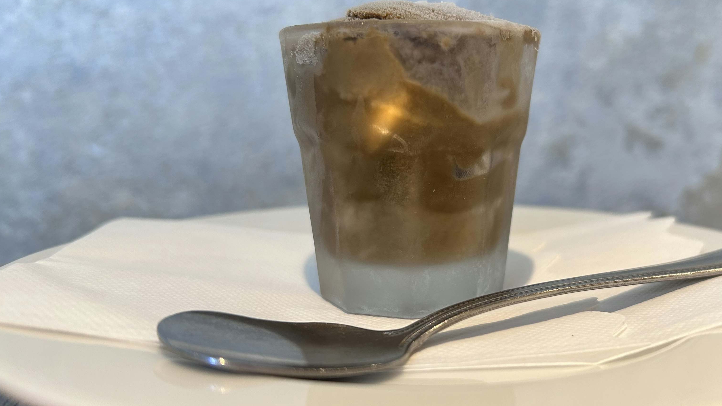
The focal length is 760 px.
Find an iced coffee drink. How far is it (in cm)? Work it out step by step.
Location: (409, 149)
Edges: (406, 316), (414, 4)
Apparent size = √((414 − 406)² + (316 − 4)²) = 312 px
Actual size ≈ 7.8 cm
Depth = focal length × actual size ÷ apparent size = 760 × 7.8 ÷ 312 = 19.0 cm
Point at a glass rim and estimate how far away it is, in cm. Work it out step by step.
Location: (406, 23)
Edges: (278, 32), (535, 28)
Apparent size = √((535 − 278)² + (32 − 28)²) = 257 px
Actual size ≈ 6.1 cm
Depth = focal length × actual size ÷ apparent size = 760 × 6.1 ÷ 257 = 18.0 cm
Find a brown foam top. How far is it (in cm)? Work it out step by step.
Location: (427, 14)
Edges: (347, 10), (538, 32)
Apparent size = √((538 − 347)² + (32 − 10)²) = 192 px
Actual size ≈ 4.7 cm
Depth = focal length × actual size ÷ apparent size = 760 × 4.7 ÷ 192 = 18.6 cm
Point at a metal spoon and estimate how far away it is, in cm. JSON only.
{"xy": [403, 342], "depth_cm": 15.6}
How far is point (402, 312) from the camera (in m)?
0.197
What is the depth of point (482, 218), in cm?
20.2
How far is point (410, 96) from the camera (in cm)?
18.2
